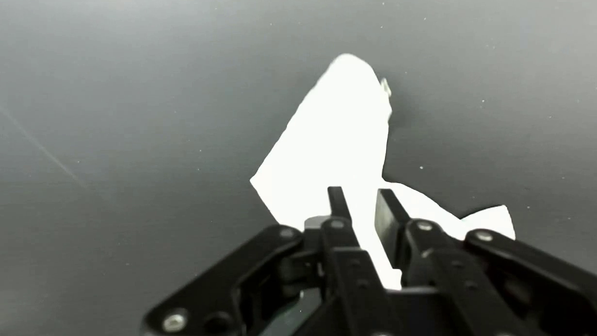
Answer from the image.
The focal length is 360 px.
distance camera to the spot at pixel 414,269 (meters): 0.120
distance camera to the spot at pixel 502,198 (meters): 0.325
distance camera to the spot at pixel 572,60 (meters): 0.283
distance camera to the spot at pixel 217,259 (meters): 0.400
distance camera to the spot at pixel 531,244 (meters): 0.334
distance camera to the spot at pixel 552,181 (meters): 0.313
